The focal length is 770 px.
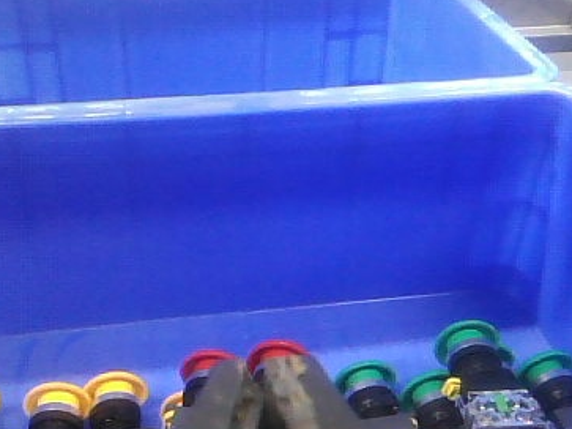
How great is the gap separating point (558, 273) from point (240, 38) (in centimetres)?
37.2

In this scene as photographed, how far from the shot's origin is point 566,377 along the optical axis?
45.4cm

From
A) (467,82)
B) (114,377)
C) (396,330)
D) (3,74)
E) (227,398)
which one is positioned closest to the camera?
(227,398)

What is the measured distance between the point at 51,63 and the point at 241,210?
32.1 centimetres

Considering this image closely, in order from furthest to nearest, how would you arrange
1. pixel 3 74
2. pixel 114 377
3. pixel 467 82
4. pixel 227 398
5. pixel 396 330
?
pixel 3 74 → pixel 396 330 → pixel 467 82 → pixel 114 377 → pixel 227 398

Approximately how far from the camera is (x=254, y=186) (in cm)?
47.7

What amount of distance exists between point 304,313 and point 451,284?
10.7 centimetres

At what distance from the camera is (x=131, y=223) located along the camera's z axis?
475 millimetres

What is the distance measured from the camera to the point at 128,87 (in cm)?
73.4

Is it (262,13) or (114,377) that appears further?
(262,13)

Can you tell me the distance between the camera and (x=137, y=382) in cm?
44.2

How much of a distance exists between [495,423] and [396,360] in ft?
0.379

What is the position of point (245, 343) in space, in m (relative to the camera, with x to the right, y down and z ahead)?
(-0.027, 0.085, 0.511)

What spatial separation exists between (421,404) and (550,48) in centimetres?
82.3

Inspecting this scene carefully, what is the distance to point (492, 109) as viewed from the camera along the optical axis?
48.2 cm

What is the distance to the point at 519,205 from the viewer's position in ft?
1.708

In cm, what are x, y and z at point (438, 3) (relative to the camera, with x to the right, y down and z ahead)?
(12.7, -17.5, 65.9)

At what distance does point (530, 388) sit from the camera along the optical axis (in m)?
0.459

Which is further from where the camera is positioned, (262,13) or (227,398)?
(262,13)

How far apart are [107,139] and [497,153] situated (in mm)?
243

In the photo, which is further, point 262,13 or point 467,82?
point 262,13

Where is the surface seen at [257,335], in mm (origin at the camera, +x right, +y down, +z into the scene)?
(-19, 81, 519)

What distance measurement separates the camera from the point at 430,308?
54.6 centimetres
